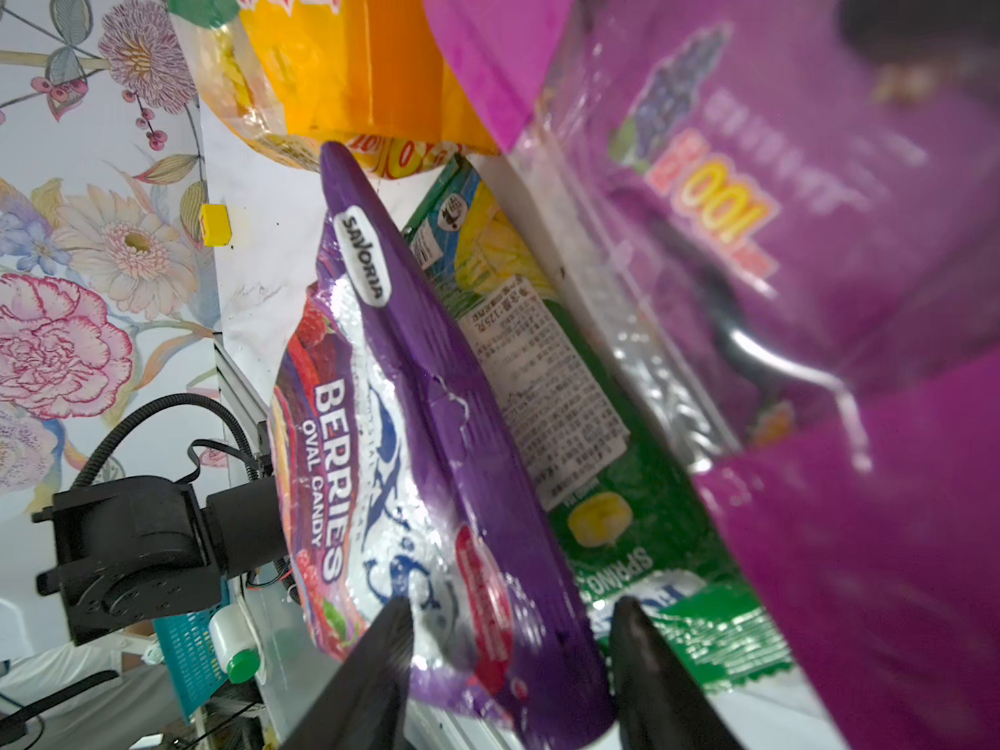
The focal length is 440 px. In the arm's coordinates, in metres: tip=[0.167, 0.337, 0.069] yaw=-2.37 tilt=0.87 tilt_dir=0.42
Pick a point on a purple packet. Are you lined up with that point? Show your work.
Purple packet: pixel (407, 496)
Going straight down, the gripper lands at: (501, 621)
Error right in the picture ≈ -0.020 m
Error up in the picture ≈ 0.024 m
Picture right, in the arm's axes = (cos(yaw), sin(yaw)) = (cos(-2.37), sin(-2.37)) = (-0.717, -0.697)
Picture up, in the arm's axes = (-sin(yaw), cos(yaw)) = (0.697, -0.717)
Move = error right × picture right + error up × picture up = -0.020 × (-0.717, -0.697) + 0.024 × (0.697, -0.717) = (0.031, -0.003) m
Target = tip + move = (0.167, 0.337) + (0.031, -0.003) = (0.198, 0.334) m
Length of the move = √(0.031² + (-0.003)²) = 0.031 m
Lined up (within 0.02 m)? 0.031 ≥ 0.02, so no
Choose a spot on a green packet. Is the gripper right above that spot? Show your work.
Green packet: pixel (638, 536)
Going straight down, the gripper lands at: (501, 621)
Error right in the picture ≈ 0.010 m
Error up in the picture ≈ 0.009 m
Picture right, in the arm's axes = (cos(yaw), sin(yaw)) = (cos(-2.37), sin(-2.37)) = (-0.717, -0.697)
Picture up, in the arm's axes = (-sin(yaw), cos(yaw)) = (0.697, -0.717)
Move = error right × picture right + error up × picture up = 0.010 × (-0.717, -0.697) + 0.009 × (0.697, -0.717) = (-0.001, -0.013) m
Target = tip + move = (0.167, 0.337) + (-0.001, -0.013) = (0.166, 0.324) m
Length of the move = √((-0.001)² + (-0.013)²) = 0.013 m
Lined up (within 0.02 m)? 0.013 < 0.02, so yes
